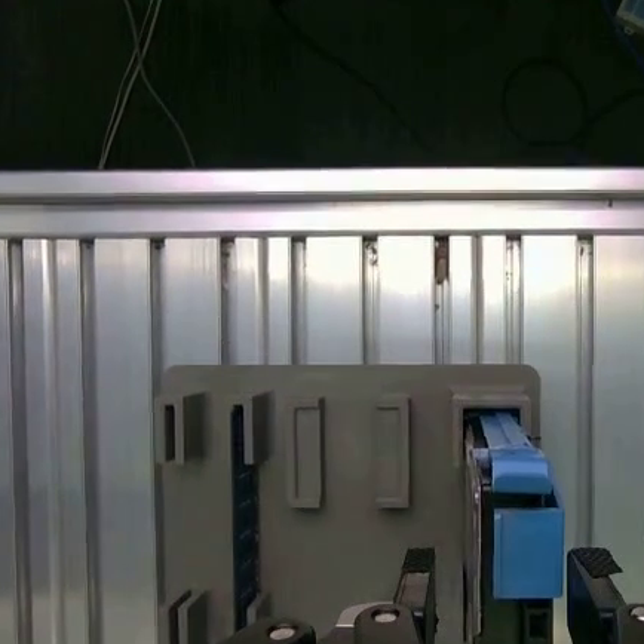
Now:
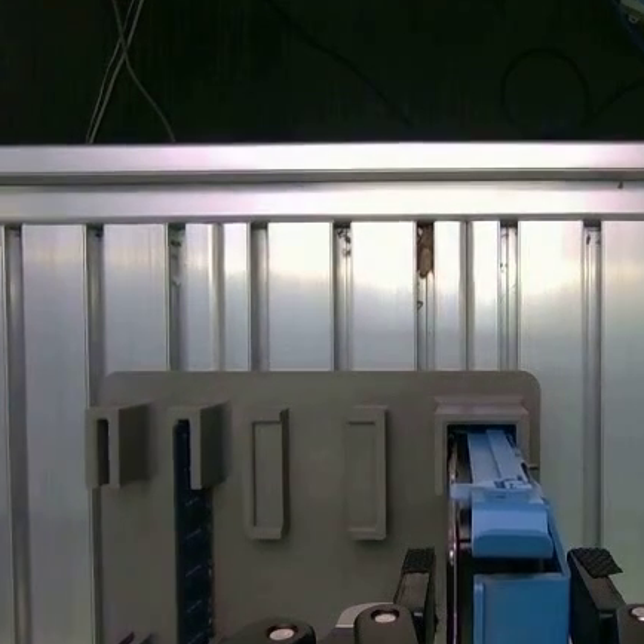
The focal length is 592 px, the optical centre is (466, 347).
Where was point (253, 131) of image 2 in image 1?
[263, 138]
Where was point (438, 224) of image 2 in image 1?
[452, 238]
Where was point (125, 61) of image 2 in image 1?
[140, 71]
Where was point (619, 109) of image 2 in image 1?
[615, 117]
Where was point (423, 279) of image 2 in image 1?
[439, 285]
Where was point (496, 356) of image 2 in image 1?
[502, 352]
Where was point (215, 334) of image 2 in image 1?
[260, 333]
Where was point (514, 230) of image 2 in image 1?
[518, 243]
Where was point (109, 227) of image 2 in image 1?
[169, 241]
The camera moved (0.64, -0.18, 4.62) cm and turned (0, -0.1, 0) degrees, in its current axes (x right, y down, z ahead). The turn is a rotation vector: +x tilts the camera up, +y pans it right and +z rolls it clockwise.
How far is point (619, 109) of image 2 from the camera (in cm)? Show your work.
In image 1: (615, 117)
Lens distortion: small
With the camera's turn undone = (615, 117) rotated by (0, 0.1, 0) degrees = (616, 117)
Disparity in y = 117 − 109 = 8 px, too small to triangulate
Estimated depth ≈ 110.3 cm
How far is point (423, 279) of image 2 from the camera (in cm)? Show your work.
In image 1: (439, 285)
Lens distortion: small
With the camera's turn undone = (439, 285) rotated by (0, 0.1, 0) degrees = (440, 285)
Disparity in x = 440 − 423 = 17 px
Pixels from centre = 440 − 466 = -26 px
Depth = (focal length × move right − pixels from centre × move ahead) / disparity = (592 × 0.64 − (-26) × 4.62) / 17 = (378.88 − (-120.12)) / 17 = 499 / 17 = 29.4 cm
